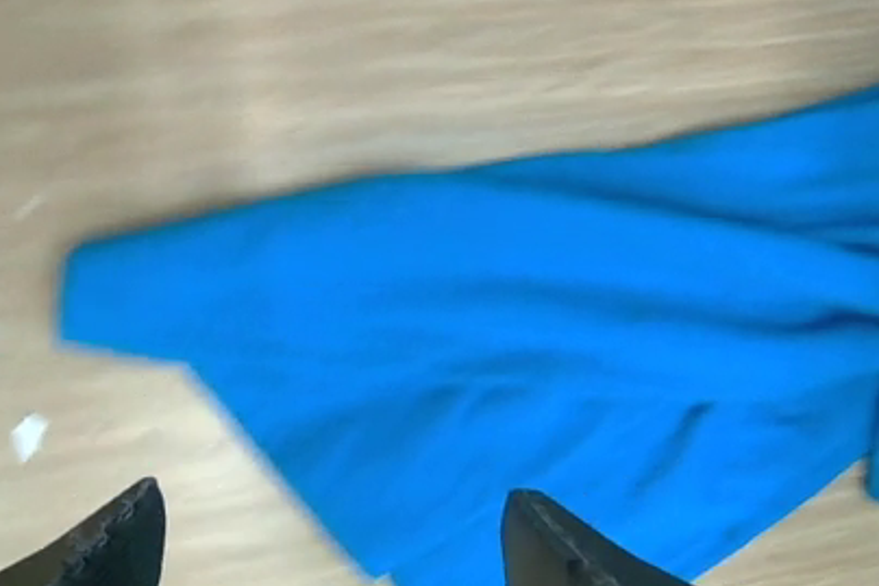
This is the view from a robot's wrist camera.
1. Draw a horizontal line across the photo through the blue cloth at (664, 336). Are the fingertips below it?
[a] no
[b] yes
b
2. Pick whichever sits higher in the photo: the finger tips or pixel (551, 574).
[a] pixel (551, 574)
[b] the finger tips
b
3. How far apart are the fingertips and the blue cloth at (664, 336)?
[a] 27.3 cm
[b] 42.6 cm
a
